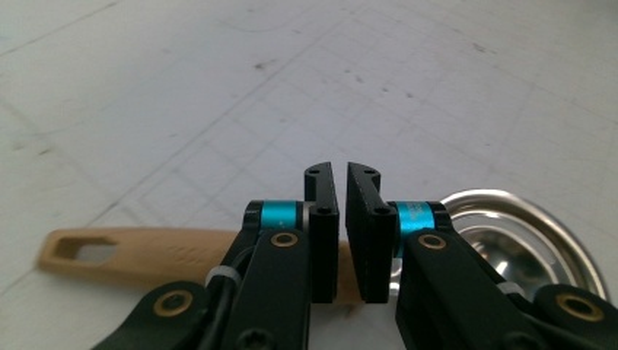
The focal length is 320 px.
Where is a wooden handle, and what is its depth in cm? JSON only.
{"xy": [159, 255], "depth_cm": 10.8}
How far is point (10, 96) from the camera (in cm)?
16.0
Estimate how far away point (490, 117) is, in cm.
17.7
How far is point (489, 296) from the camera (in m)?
0.053
